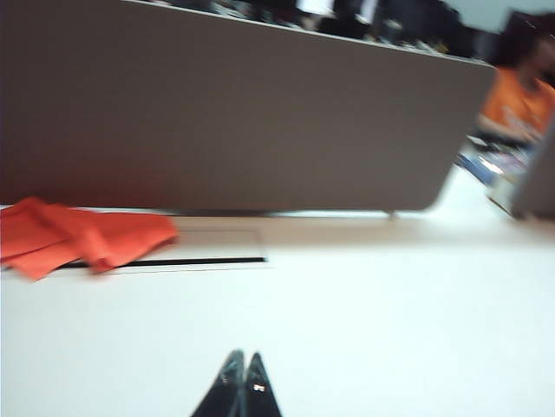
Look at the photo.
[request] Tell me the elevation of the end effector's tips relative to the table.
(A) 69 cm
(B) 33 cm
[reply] B
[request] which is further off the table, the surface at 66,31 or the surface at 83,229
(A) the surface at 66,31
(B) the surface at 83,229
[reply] A
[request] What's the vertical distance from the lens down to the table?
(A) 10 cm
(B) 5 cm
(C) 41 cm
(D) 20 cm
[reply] C
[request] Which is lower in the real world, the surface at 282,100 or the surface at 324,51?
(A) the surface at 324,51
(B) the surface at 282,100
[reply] B
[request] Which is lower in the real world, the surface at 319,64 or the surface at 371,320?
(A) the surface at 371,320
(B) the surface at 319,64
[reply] A
